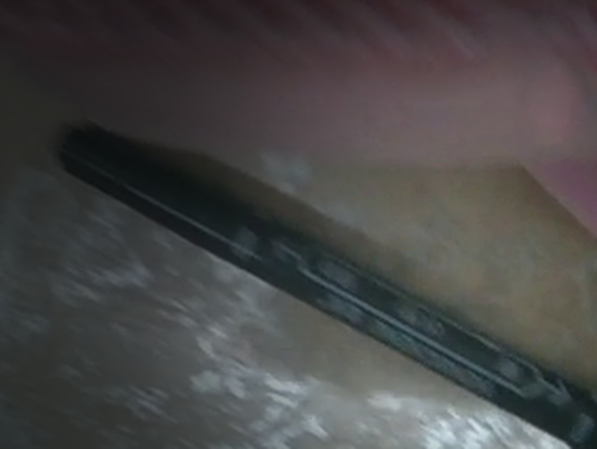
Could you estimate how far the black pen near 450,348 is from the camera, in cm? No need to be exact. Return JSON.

{"answer_cm": 13}

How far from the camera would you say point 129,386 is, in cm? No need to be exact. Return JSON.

{"answer_cm": 15}

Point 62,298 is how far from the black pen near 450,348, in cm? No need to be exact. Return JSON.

{"answer_cm": 7}

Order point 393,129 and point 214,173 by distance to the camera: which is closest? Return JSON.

{"answer": "point 393,129"}

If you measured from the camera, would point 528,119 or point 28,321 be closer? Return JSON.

{"answer": "point 528,119"}

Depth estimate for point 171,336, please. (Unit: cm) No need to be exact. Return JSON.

{"answer_cm": 14}

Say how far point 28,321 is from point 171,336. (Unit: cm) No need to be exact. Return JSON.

{"answer_cm": 3}

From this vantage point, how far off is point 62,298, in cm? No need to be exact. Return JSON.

{"answer_cm": 15}

